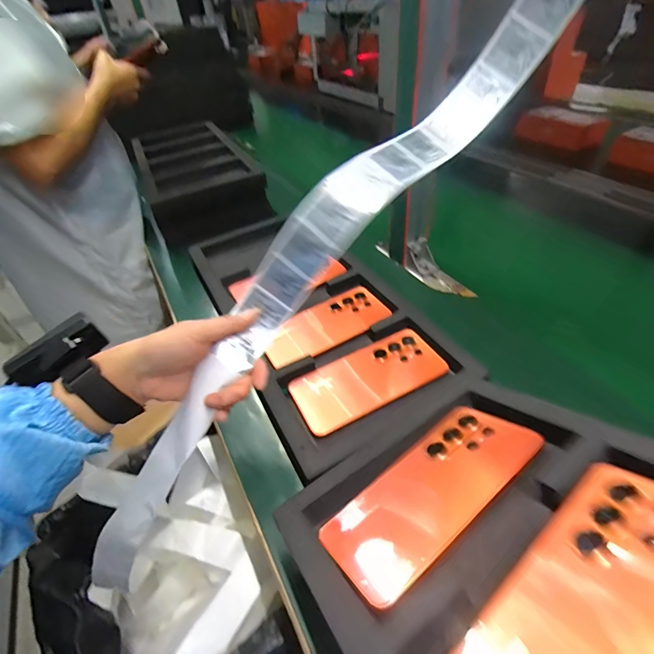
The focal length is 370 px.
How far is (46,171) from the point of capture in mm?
534

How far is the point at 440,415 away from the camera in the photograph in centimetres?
33.7

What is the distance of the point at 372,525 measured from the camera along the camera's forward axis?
265 mm

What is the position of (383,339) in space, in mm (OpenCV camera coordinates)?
(70, 15, 458)

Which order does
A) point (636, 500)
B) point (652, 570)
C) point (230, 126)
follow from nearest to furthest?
point (652, 570) < point (636, 500) < point (230, 126)

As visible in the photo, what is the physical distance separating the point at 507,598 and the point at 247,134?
1544mm

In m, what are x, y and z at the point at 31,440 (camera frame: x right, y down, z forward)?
(-0.198, 0.076, 0.250)

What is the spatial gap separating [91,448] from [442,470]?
265 millimetres

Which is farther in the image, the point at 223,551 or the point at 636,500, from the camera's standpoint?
the point at 223,551

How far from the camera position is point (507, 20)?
0.305m

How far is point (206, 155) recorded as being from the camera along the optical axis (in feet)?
2.753

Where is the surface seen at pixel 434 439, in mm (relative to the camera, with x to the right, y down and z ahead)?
(91, 95, 316)

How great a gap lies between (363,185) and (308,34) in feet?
5.573

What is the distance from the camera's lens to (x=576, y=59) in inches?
47.85

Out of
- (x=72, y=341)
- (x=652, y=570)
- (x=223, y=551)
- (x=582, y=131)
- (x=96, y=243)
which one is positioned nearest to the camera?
(x=652, y=570)

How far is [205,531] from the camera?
0.539 m

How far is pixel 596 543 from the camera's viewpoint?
20.1 centimetres

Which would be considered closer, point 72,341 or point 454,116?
point 72,341

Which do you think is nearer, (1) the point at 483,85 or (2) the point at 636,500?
(2) the point at 636,500

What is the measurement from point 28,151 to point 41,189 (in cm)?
8.0

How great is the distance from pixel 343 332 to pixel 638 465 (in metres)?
0.321

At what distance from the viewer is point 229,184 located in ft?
2.348

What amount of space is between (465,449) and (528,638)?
0.424 ft
